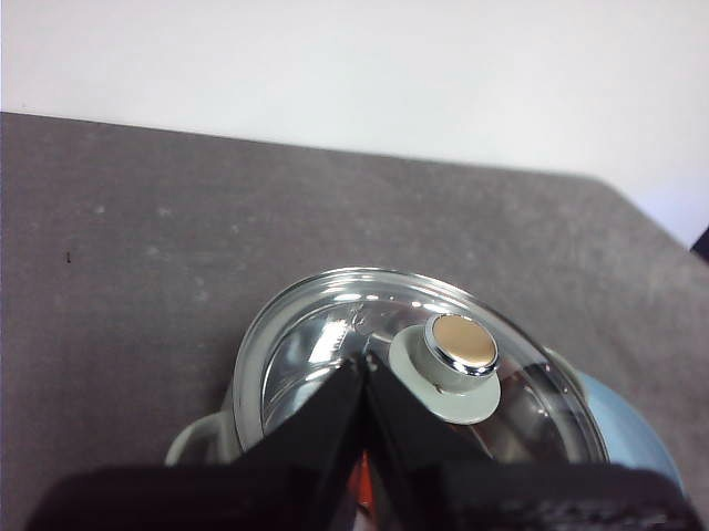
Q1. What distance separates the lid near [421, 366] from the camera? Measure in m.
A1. 0.278 meters

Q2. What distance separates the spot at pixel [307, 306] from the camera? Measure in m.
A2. 0.350 meters

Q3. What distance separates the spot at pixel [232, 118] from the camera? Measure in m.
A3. 0.743 meters

